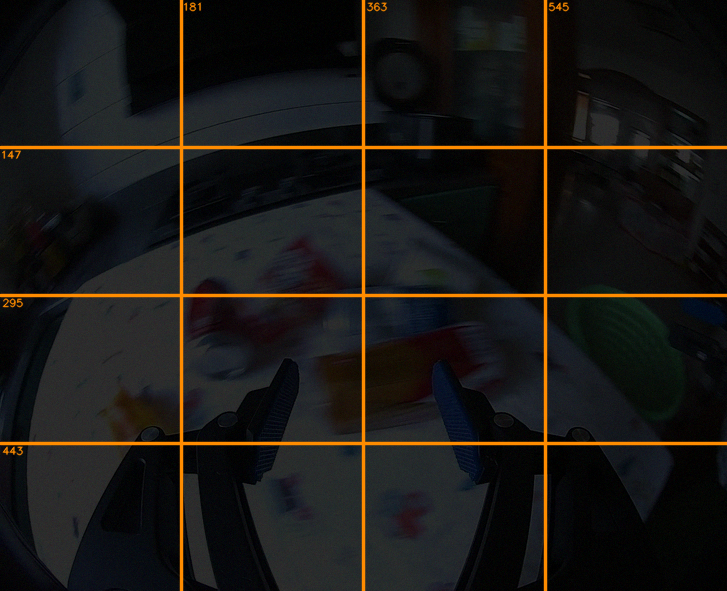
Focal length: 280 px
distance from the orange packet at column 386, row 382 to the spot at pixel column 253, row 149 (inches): 40.9
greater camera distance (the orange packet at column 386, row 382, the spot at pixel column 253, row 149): spot at pixel column 253, row 149
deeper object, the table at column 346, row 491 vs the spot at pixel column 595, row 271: spot at pixel column 595, row 271
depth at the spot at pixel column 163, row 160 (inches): 29.9
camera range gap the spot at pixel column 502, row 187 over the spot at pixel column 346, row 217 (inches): 14.0
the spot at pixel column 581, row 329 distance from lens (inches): 11.5
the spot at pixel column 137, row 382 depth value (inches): 9.3
